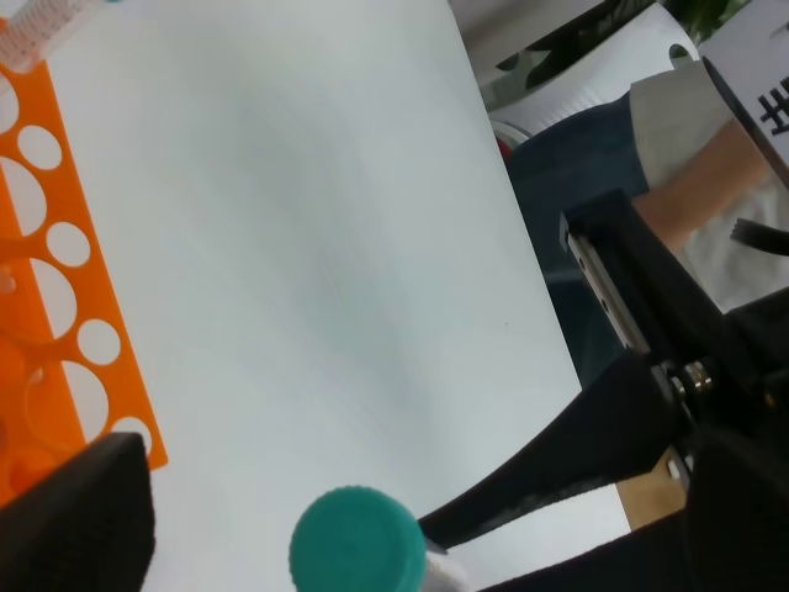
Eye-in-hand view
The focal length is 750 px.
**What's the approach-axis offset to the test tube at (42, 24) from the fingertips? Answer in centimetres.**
16.4

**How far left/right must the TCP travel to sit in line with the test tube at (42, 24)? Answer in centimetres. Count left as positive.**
12.1

